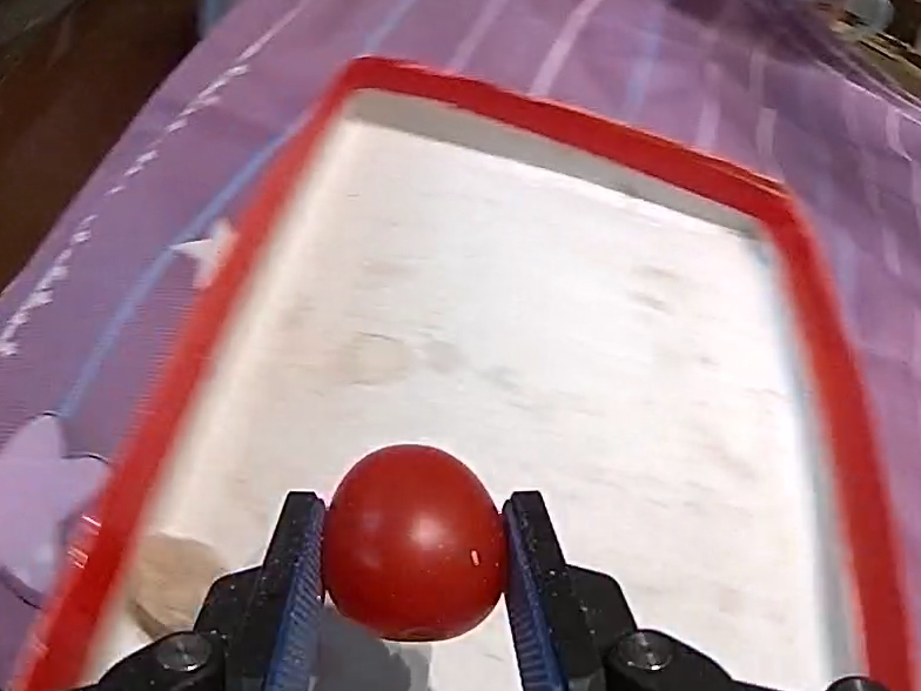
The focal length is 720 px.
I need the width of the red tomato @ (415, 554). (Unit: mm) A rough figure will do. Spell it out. Twenty-nine millimetres
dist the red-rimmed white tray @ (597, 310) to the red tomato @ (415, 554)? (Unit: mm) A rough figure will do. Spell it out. One hundred sixty-six millimetres
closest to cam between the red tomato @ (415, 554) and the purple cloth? The red tomato
